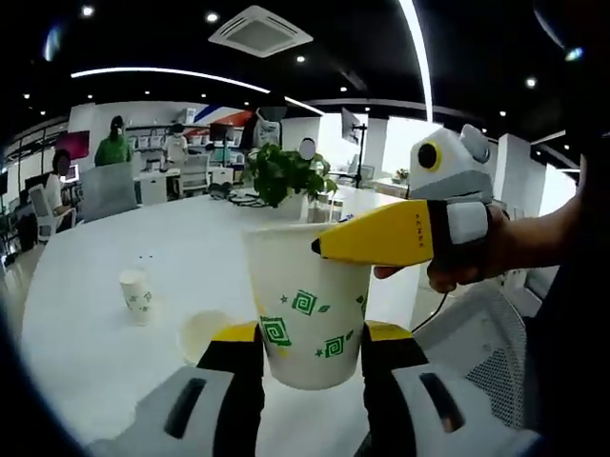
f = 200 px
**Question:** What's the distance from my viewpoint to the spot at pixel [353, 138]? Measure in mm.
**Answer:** 2096 mm

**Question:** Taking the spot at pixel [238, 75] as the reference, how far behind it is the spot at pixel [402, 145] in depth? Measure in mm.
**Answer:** 1567 mm

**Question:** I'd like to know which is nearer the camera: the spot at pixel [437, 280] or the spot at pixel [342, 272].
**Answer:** the spot at pixel [342, 272]

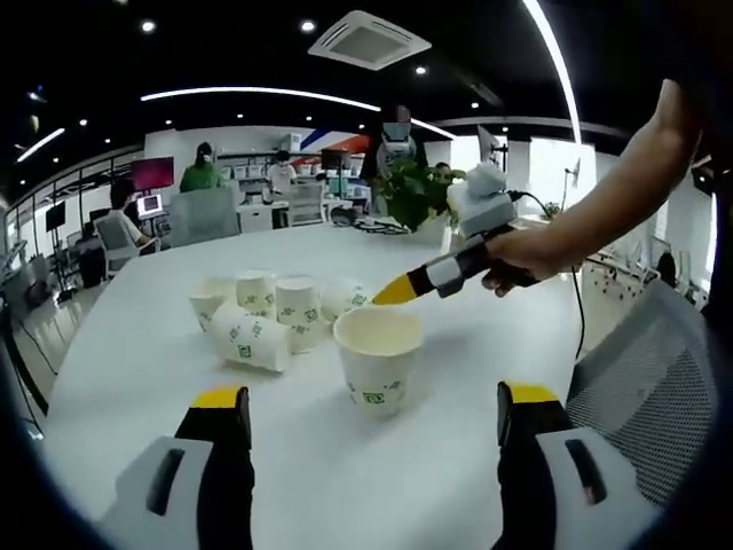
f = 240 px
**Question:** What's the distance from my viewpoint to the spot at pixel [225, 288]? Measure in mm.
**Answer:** 264 mm

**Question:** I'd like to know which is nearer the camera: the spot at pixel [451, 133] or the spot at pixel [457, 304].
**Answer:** the spot at pixel [457, 304]

